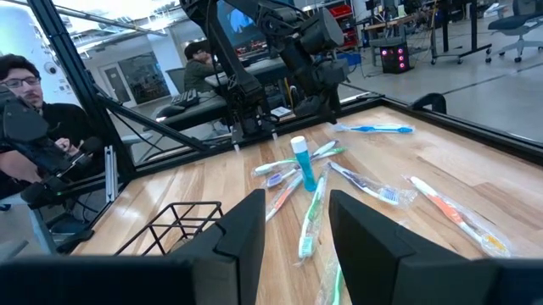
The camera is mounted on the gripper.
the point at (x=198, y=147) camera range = 758 millimetres
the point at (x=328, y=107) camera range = 606 millimetres
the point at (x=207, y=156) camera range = 758 millimetres
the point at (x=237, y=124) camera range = 853 millimetres
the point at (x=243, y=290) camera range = 67 millimetres
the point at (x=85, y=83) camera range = 658 millimetres
